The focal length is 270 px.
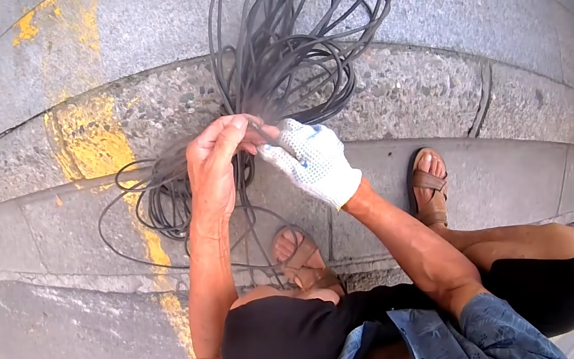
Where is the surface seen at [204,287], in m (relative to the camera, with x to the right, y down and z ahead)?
(-0.112, 0.145, 0.339)

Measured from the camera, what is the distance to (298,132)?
14.41 inches

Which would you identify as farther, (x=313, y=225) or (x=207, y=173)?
(x=313, y=225)

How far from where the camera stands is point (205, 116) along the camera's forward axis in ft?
1.666

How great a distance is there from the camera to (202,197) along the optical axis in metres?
0.315

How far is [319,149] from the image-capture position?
1.209ft

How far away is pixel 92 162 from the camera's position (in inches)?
21.45

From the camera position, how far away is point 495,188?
656 millimetres

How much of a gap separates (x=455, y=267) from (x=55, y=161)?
874mm

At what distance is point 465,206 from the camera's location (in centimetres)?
66.2

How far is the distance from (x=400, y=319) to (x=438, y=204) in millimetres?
351

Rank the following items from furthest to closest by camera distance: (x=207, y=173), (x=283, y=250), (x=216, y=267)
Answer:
(x=283, y=250)
(x=216, y=267)
(x=207, y=173)

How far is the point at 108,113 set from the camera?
47.4 cm

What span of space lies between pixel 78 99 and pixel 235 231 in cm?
49.3

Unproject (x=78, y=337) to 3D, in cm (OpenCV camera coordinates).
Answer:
(-90.4, 66.0, 77.8)

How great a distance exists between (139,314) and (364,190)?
2.624 feet

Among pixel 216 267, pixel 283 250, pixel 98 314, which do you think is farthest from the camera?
pixel 98 314

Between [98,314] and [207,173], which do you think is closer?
[207,173]

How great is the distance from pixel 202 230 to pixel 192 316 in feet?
0.453

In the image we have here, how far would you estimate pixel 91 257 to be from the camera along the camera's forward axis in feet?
2.170

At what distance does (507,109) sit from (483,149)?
0.141m

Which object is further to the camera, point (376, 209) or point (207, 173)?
point (376, 209)

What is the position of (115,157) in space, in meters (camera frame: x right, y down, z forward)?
(-0.396, -0.060, 0.546)
